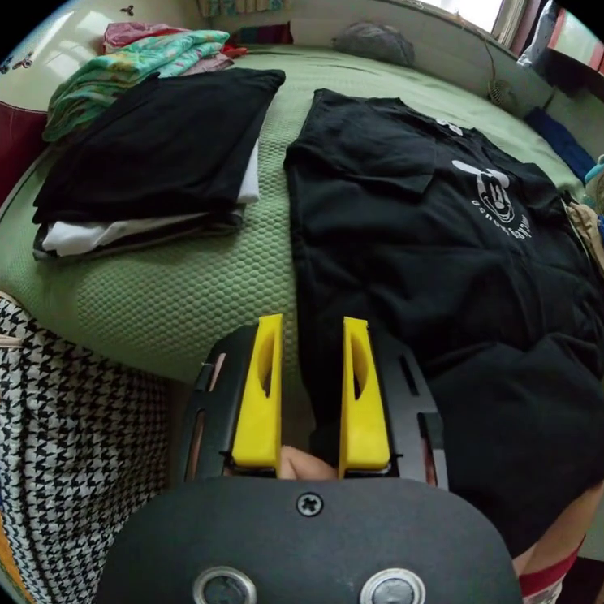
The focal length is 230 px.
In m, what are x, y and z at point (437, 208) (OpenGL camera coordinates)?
(0.204, 0.150, -0.299)

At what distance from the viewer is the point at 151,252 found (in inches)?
10.48

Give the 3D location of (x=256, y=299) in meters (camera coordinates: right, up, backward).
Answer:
(-0.051, 0.003, -0.252)

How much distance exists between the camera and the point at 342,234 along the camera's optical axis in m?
0.28

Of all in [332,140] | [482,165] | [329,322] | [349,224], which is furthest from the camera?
[482,165]

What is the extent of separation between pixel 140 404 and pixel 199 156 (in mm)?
646

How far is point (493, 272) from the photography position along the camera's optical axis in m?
0.26

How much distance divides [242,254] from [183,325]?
109mm

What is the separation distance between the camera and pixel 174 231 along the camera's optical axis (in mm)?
263

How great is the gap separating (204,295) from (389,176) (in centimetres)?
32.1

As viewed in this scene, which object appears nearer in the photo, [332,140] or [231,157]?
[231,157]

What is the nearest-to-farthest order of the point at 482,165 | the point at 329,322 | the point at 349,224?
the point at 329,322
the point at 349,224
the point at 482,165

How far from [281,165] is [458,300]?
315 millimetres

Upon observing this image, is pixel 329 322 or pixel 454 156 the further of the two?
pixel 454 156

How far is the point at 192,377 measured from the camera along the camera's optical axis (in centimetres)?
27.1

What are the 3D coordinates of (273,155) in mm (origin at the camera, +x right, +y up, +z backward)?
(-48, 239, -332)

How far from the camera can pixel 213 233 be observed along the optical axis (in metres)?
0.27

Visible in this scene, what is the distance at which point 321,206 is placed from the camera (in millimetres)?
287

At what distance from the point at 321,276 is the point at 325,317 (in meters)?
0.05

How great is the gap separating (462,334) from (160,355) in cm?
38.3

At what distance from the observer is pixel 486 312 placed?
0.24 m

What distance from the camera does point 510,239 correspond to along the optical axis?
0.959ft

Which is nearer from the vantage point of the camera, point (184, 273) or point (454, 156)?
point (184, 273)
